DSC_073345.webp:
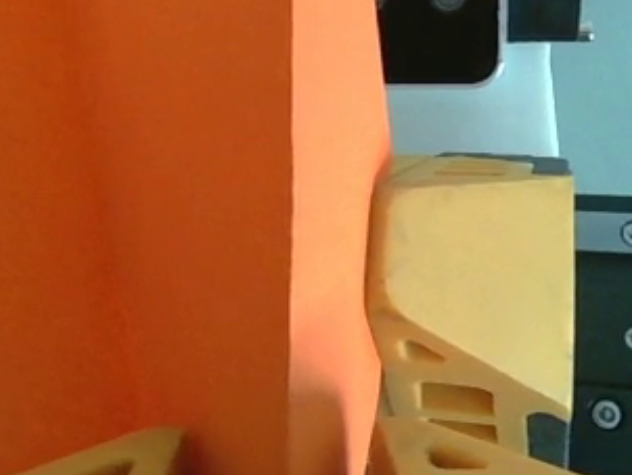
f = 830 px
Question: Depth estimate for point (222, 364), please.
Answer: 0.090 m.

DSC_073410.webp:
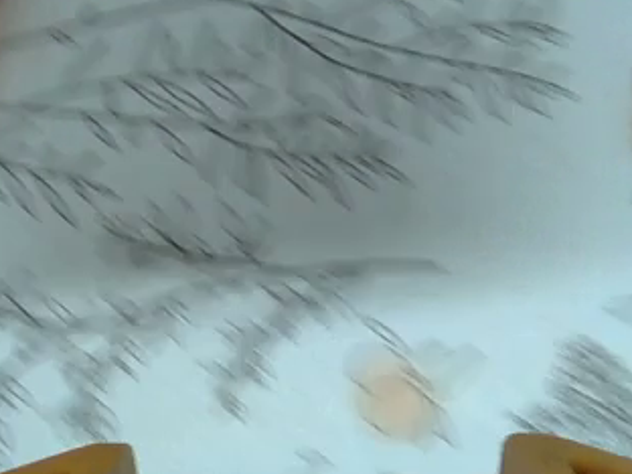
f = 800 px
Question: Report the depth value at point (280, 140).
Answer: 0.121 m.

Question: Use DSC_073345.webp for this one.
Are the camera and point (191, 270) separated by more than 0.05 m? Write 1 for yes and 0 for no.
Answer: 1

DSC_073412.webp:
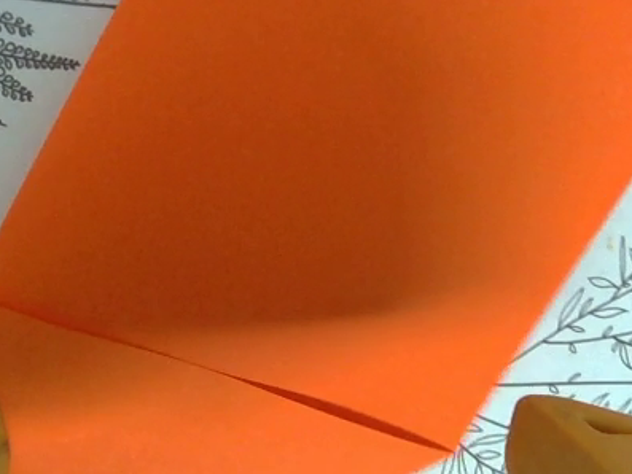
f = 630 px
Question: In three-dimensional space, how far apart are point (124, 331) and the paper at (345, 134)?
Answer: 0.047 m.

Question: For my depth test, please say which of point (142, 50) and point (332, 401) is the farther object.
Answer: Point (332, 401).

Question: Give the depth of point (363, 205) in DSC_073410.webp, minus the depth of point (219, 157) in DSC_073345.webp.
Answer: 0.037 m.

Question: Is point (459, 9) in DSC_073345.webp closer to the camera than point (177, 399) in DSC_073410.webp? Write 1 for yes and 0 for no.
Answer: 0

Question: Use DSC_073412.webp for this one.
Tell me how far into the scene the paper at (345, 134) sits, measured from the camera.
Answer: 0.102 m.

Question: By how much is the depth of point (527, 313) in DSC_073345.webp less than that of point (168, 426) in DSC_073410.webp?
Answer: 0.021 m.

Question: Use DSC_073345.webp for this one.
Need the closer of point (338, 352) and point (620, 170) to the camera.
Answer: Point (338, 352).

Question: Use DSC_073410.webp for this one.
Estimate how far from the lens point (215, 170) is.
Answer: 0.123 m.

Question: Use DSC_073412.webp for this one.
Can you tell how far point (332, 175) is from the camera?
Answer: 0.103 m.

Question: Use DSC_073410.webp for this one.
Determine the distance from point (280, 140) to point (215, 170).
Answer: 0.011 m.

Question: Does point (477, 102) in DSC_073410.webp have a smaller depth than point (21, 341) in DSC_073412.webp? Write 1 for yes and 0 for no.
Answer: 0

